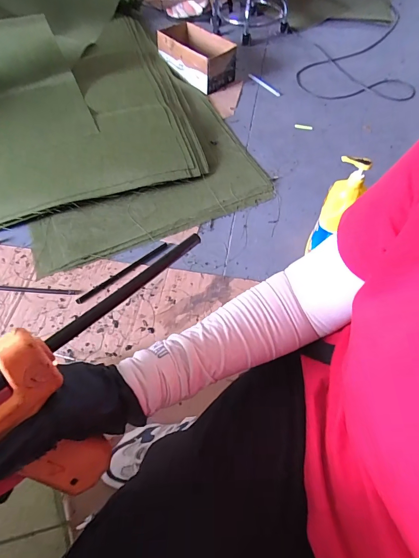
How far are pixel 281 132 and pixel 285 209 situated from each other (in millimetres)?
359

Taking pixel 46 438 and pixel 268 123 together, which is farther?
pixel 268 123

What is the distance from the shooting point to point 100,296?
858 mm

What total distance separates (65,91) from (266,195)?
760 mm

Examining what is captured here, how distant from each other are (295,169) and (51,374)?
102.7cm

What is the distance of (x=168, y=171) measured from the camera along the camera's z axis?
1.007 meters

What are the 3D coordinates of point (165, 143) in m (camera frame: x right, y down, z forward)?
(-0.137, -0.425, 1.043)

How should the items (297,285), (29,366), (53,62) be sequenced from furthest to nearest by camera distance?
(53,62), (297,285), (29,366)

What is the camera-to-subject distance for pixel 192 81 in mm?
1283

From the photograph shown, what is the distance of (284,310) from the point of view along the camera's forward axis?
0.371 m

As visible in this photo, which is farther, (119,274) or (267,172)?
(267,172)

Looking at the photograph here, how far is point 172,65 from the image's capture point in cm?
129.5

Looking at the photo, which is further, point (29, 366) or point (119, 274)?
point (119, 274)

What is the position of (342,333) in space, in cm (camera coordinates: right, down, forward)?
(14.4, 5.8, 37.1)

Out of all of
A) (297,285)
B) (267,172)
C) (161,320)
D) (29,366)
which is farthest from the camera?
(267,172)

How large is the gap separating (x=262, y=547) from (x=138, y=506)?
0.467 feet

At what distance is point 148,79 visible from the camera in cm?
118.3

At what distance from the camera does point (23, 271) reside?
0.898 metres

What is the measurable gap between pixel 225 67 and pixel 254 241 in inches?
29.76

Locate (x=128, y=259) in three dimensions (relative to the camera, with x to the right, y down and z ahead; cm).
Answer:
(-21.6, -5.4, 92.8)

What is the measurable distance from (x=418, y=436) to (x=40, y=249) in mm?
965

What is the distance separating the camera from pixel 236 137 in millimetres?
1155

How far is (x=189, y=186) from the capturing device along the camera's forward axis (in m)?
1.010
